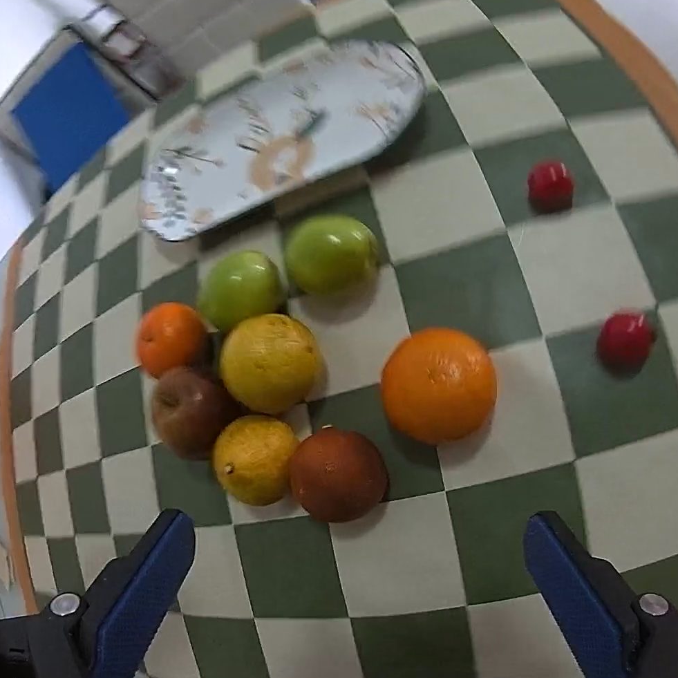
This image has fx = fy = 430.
Operator: In comparison with the oval floral plate near (324, 114), is the orange near (439, 388) positioned left or right in the photo?
Robot: Right
Operator: On screen, must the oval floral plate near (324, 114) move down or up to reach the orange near (439, 388)?
Robot: Down
Operator: In terms of width, is the orange near (439, 388) larger than 36mm? Write 1 for yes and 0 for no.
Robot: 1
